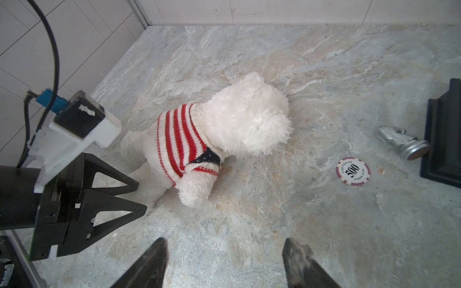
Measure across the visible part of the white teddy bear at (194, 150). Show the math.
Real size ~ 25.9 cm
Opposite edges: (139, 181), (287, 100)
Size in pixels = sqrt((287 - 139)**2 + (181 - 100)**2) = 169 px
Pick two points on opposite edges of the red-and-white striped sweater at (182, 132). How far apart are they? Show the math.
Real size ~ 9.8 cm
Opposite edges: (173, 109), (197, 170)
Size in pixels = sqrt((197 - 173)**2 + (170 - 109)**2) = 66 px
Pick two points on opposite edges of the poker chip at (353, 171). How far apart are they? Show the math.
Real size ~ 4.0 cm
Opposite edges: (353, 157), (353, 185)
Size in pixels = 185 - 157 = 28 px
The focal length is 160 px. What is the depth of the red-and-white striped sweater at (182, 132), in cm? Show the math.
Distance = focal length * real size / size in pixels = 160 * 9.8 / 66 = 23.8 cm
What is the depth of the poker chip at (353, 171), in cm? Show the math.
Distance = focal length * real size / size in pixels = 160 * 4.0 / 28 = 22.9 cm
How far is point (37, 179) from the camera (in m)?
0.158
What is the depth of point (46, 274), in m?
0.309
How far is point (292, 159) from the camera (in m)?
0.266
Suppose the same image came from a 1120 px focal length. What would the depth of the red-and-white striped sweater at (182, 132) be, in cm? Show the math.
Distance = focal length * real size / size in pixels = 1120 * 9.8 / 66 = 166.3 cm
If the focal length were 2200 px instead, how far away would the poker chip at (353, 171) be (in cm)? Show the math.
Distance = focal length * real size / size in pixels = 2200 * 4.0 / 28 = 314.3 cm
